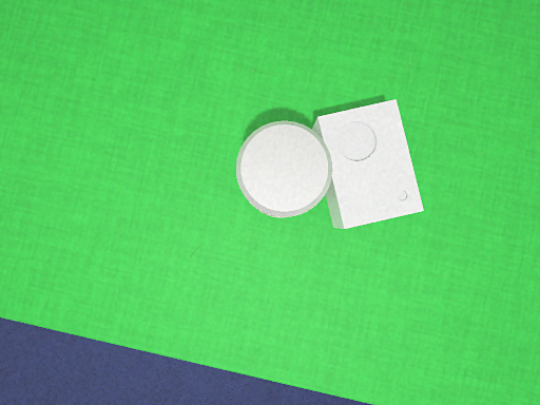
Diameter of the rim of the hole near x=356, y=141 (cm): 4
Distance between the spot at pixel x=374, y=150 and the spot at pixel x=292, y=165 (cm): 10
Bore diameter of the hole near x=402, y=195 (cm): 1
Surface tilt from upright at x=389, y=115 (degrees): 90
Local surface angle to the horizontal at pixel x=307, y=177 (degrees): 0
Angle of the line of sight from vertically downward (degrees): 3
